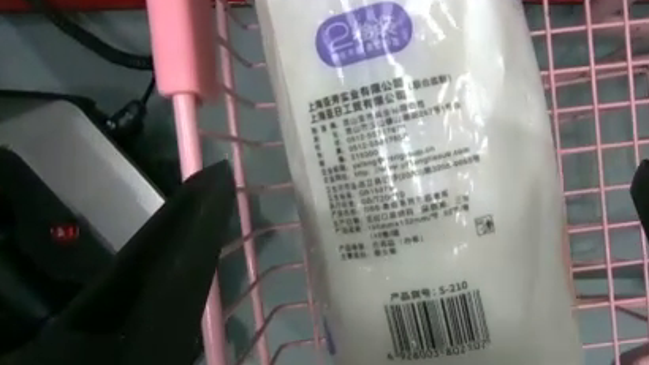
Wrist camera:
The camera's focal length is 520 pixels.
In camera coordinates, the slick pack at (425, 277) has a depth of 0.140 m.
Ranking pixel (22, 49) and pixel (349, 169) by depth, the farther comes out as pixel (22, 49).
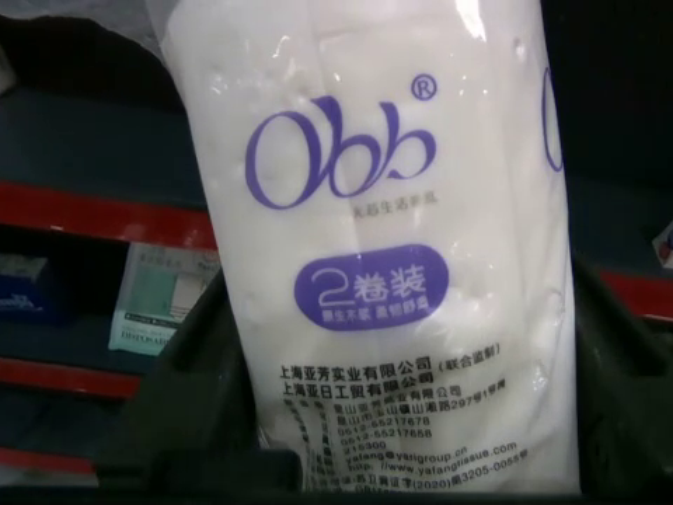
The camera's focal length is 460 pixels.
In camera coordinates, pixel (46, 422) has a depth of 1.064 m.
Ranking pixel (621, 176) and pixel (146, 306) by depth, the farther comes out as pixel (146, 306).
